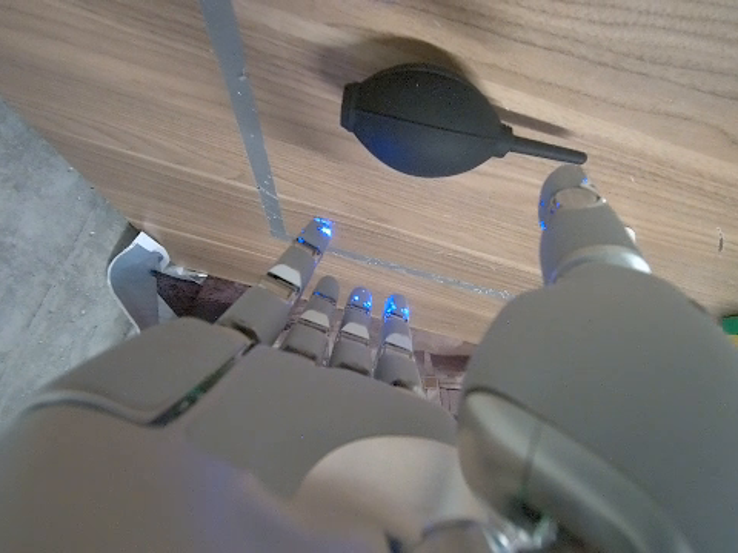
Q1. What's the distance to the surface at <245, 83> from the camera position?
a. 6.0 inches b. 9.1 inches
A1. b.

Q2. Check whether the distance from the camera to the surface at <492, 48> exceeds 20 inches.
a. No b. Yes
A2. a.

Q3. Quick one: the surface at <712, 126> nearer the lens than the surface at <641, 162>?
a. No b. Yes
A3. b.

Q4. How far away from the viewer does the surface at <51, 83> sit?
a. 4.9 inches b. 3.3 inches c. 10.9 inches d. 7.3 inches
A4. c.

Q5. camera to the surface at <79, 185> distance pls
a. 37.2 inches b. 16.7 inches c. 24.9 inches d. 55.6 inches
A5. b.

